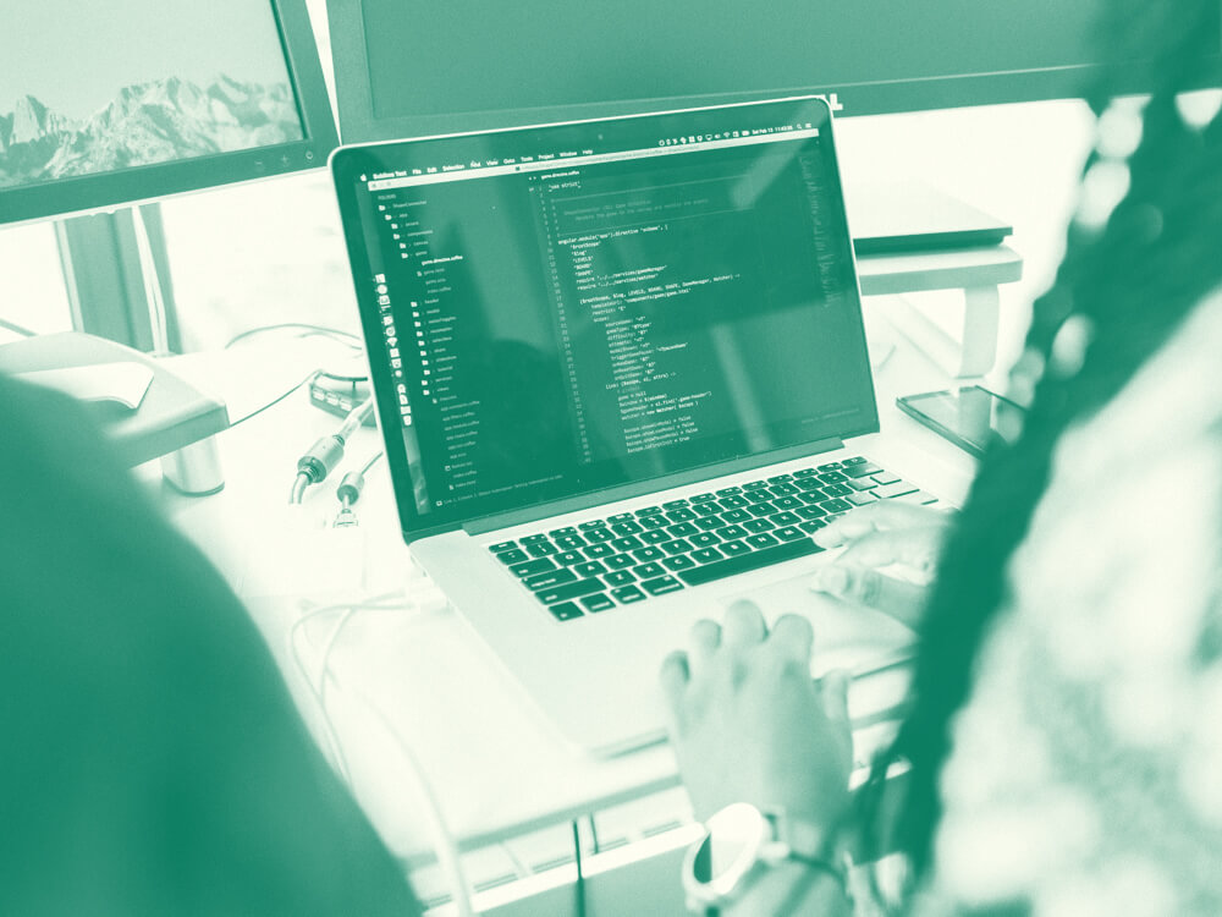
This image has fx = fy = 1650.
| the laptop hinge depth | 113.0 cm |
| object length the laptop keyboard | 26.9 cm |
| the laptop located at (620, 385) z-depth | 112.8 cm |
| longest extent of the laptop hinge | 26.4 cm |
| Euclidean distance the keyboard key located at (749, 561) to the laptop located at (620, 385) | 17.3 cm |
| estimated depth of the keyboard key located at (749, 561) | 102.5 cm |
